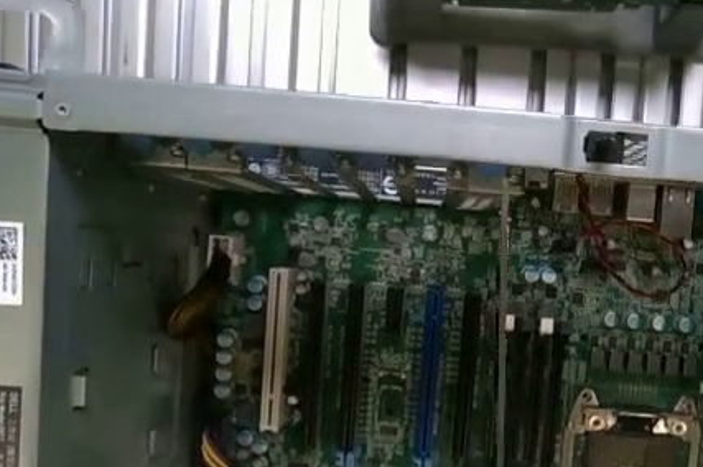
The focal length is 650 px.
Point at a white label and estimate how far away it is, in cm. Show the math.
Location: (2, 237)
Edges: (0, 222), (0, 305)
Size in pixels = 305 - 222 = 83 px
Actual size ~ 2.6 cm
Depth = focal length * actual size / size in pixels = 650 * 2.6 / 83 = 20.4 cm
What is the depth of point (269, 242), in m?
0.349
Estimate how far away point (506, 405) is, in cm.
35.4
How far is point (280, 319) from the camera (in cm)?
33.7
